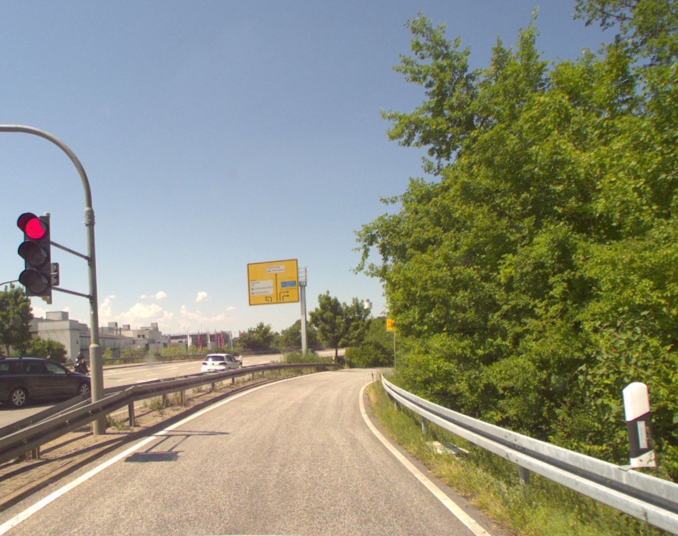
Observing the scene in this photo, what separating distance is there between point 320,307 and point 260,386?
28469 mm

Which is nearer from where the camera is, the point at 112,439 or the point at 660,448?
the point at 660,448

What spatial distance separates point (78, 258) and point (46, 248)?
1509 mm

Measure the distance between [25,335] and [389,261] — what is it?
3691 centimetres

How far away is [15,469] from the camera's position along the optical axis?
16.4 feet

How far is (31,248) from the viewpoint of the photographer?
20.1 ft

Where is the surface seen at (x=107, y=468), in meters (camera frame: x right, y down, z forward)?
(-3.07, 2.60, 5.65)

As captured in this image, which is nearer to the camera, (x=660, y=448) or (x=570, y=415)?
(x=660, y=448)

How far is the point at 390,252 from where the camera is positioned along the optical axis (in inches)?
574

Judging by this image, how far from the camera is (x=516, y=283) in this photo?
9017 mm

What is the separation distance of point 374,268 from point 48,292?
1130cm

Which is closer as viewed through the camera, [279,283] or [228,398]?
[228,398]

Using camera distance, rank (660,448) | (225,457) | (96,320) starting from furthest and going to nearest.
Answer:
(96,320) → (225,457) → (660,448)

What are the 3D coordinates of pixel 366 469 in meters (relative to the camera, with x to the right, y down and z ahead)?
(0.36, 2.67, 6.43)

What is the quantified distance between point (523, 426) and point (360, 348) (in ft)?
163

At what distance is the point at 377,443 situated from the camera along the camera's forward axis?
856 cm

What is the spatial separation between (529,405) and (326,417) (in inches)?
201

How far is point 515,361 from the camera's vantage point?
8.66 m

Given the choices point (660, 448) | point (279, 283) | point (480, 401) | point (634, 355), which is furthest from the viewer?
point (279, 283)

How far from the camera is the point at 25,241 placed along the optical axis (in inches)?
241

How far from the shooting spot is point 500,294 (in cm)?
960

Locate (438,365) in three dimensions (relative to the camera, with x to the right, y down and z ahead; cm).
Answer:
(205, 213, 1105)

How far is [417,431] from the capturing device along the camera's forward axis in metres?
9.08
